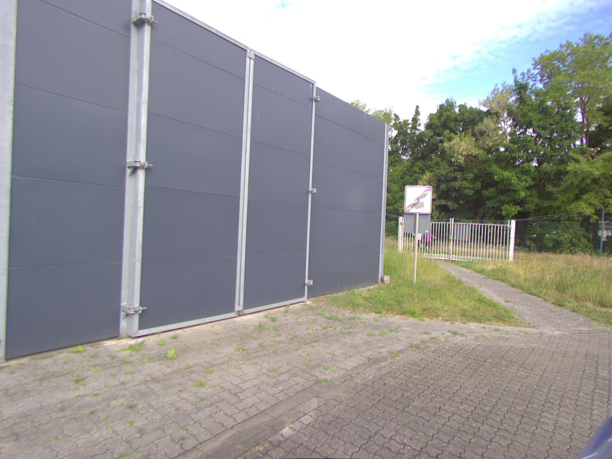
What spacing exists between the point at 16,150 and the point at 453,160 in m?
28.2

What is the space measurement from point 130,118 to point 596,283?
995 cm

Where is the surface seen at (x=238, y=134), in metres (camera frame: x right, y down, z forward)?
(-0.92, -1.27, 5.27)

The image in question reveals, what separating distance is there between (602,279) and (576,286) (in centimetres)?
56

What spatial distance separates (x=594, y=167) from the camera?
20125 mm

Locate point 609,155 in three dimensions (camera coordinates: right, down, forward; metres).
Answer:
(17.43, -4.06, 21.13)

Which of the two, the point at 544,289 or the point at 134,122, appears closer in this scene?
the point at 134,122

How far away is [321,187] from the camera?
704cm

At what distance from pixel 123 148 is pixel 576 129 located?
2756cm

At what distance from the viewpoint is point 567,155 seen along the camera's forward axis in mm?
22914

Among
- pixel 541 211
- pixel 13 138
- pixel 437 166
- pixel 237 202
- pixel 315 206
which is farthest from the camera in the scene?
pixel 437 166

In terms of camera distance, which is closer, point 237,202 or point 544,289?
point 237,202

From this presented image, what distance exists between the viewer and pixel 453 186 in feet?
90.1

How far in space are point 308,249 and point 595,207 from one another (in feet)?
87.7

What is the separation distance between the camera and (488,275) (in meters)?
12.2

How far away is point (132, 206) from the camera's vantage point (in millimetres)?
4365

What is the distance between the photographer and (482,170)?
27953 millimetres

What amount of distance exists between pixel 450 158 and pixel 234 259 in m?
25.8

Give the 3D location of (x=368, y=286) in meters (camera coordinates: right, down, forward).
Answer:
(1.37, 1.21, 8.28)

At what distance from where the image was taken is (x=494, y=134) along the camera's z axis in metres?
25.3

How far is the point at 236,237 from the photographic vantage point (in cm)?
535

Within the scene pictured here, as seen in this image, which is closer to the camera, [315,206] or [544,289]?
[315,206]

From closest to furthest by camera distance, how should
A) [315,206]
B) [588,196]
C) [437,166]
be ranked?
[315,206] → [588,196] → [437,166]
